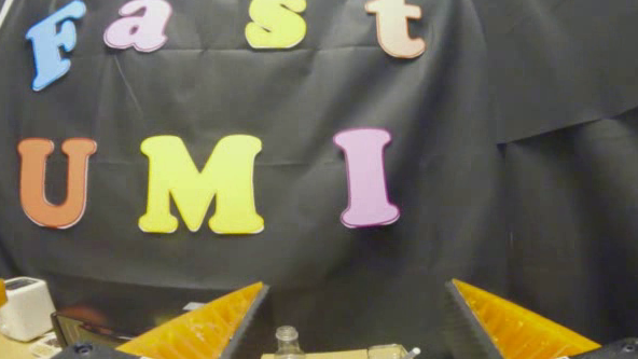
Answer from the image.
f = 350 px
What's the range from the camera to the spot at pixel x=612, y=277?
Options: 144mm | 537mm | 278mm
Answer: 537mm
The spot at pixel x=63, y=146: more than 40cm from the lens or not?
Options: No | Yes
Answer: Yes
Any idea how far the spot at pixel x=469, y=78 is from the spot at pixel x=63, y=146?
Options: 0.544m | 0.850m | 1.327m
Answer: 1.327m
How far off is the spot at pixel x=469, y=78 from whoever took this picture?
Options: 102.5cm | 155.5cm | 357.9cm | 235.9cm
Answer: 102.5cm
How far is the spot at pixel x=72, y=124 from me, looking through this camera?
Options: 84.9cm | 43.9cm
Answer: 84.9cm
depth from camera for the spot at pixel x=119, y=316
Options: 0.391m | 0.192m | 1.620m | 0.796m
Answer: 0.796m
